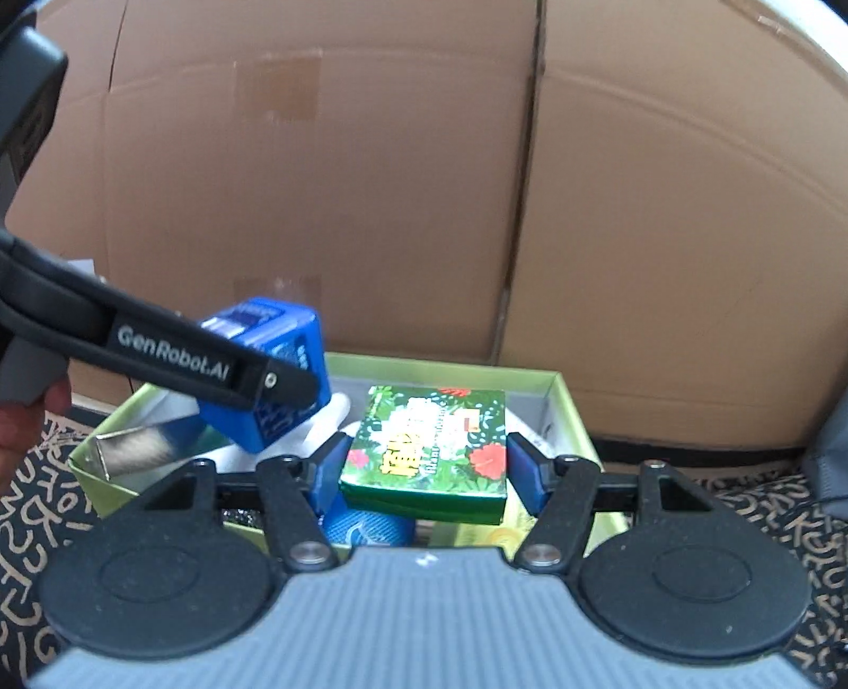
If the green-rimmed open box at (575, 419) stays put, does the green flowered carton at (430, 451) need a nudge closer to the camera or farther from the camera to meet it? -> Farther.
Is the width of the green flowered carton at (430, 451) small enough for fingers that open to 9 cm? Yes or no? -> Yes.
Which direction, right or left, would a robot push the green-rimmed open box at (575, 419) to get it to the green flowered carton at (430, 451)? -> Left.
